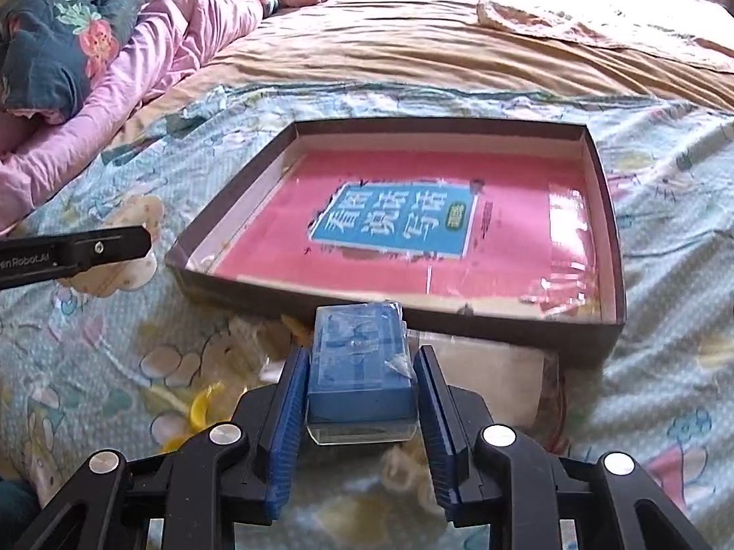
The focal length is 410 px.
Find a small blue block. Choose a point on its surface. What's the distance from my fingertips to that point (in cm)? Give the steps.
Where the fingertips would meet: at (364, 370), depth ≈ 12.9 cm
Small blue block: at (359, 361), depth ≈ 11.6 cm
Forward = object depth − fingertip depth = 11.6 − 12.9 = -1.3 cm
Right of the fingertips ≈ -0.2 cm
Down from the fingertips ≈ -0.6 cm
Total distance = √(forward² + right² + down²) = √((-1.3)² + (-0.2)² + (-0.6)²) = 1.4 cm
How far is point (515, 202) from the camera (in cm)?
30.5
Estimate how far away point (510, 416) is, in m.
0.172
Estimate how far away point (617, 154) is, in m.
0.326
